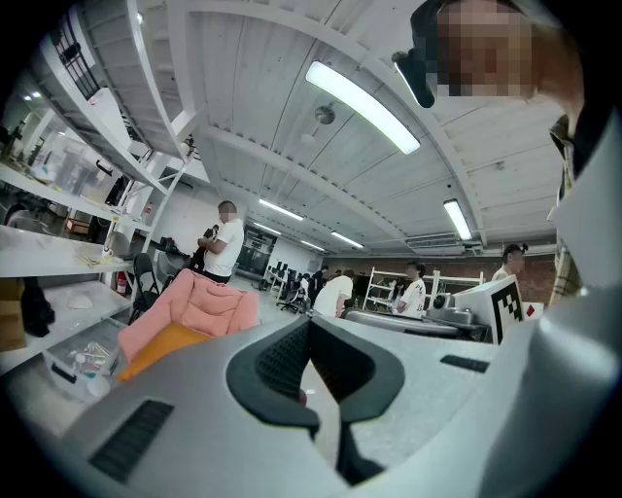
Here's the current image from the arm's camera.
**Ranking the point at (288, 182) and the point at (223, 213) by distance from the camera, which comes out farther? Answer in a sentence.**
I'd go with the point at (288, 182).

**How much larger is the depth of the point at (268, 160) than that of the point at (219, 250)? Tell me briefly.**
0.96 m more distance.

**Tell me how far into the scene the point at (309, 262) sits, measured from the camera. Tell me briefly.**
5.74 m or so.

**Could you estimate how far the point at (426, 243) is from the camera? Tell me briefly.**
Looks like 3.22 m.

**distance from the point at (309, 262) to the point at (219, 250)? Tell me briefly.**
Around 4.58 m.

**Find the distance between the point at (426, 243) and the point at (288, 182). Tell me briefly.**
Close to 3.71 m.

